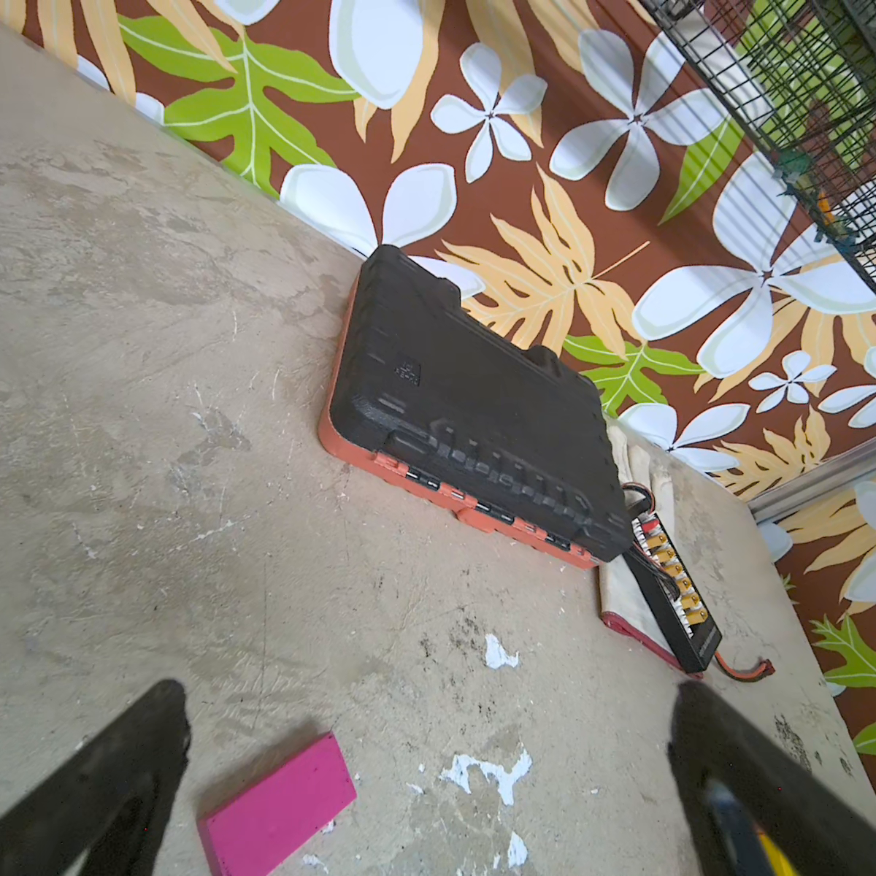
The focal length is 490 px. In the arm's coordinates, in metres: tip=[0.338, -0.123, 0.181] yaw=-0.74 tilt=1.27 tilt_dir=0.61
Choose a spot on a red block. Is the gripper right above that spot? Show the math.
Red block: pixel (264, 825)
Spot straight below the gripper: (178, 823)
Gap right in the image ≈ 0.031 m
Gap up in the image ≈ 0.000 m
Image right, in the arm's axes = (cos(yaw), sin(yaw)) = (cos(-0.74), sin(-0.74)) = (0.738, -0.674)
Image up, in the arm's axes = (-sin(yaw), cos(yaw)) = (0.674, 0.738)
Move = gap right * image right + gap up * image up = 0.031 * (0.738, -0.674) + 0.000 * (0.674, 0.738) = (0.023, -0.021) m
Goal = tip + move = (0.338, -0.123) + (0.023, -0.021) = (0.361, -0.144) m
Length of the move = sqrt(0.023^2 + (-0.021)^2) = 0.031 m
Lined up (within 0.02 m)? 0.031 >= 0.02, so no
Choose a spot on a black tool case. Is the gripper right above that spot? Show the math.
Black tool case: pixel (468, 417)
Spot straight below the gripper: (178, 823)
Gap right in the image ≈ 0.111 m
Gap up in the image ≈ 0.217 m
Image right, in the arm's axes = (cos(yaw), sin(yaw)) = (cos(-0.74), sin(-0.74)) = (0.738, -0.674)
Image up, in the arm's axes = (-sin(yaw), cos(yaw)) = (0.674, 0.738)
Move = gap right * image right + gap up * image up = 0.111 * (0.738, -0.674) + 0.217 * (0.674, 0.738) = (0.228, 0.085) m
Goal = tip + move = (0.338, -0.123) + (0.228, 0.085) = (0.566, -0.038) m
Length of the move = sqrt(0.228^2 + 0.085^2) = 0.243 m
Lined up (within 0.02 m)? 0.243 >= 0.02, so no
